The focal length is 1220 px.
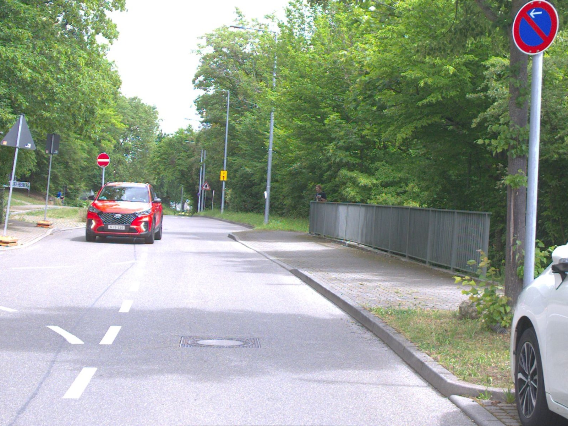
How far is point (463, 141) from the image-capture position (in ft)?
79.1

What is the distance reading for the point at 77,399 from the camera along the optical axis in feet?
29.0

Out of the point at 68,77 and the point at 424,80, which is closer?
the point at 424,80

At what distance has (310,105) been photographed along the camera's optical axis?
3857 centimetres

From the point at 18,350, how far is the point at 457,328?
171 inches

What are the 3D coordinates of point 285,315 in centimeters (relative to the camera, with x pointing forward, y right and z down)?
(1486, 2, 125)

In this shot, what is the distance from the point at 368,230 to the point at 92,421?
24.4 meters

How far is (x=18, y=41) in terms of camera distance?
33.8 m

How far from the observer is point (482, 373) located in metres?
9.63

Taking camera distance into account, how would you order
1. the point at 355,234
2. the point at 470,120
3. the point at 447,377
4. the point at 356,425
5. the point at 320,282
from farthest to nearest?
the point at 355,234, the point at 470,120, the point at 320,282, the point at 447,377, the point at 356,425

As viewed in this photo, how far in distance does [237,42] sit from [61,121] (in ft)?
127

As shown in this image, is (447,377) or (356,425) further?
(447,377)

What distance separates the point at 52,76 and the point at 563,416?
28.2m

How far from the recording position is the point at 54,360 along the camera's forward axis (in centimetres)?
1069

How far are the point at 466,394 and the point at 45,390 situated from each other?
3.16m

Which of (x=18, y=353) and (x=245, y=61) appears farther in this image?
(x=245, y=61)

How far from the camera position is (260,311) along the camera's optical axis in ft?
49.8

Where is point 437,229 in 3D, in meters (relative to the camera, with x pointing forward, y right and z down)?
(24.29, 3.05, 0.32)

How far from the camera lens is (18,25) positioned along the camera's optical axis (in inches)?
1309

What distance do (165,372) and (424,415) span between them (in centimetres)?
273

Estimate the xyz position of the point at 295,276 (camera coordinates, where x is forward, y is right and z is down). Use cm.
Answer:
(2143, 20, 111)

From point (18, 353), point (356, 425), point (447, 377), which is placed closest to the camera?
point (356, 425)

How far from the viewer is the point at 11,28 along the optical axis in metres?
33.9
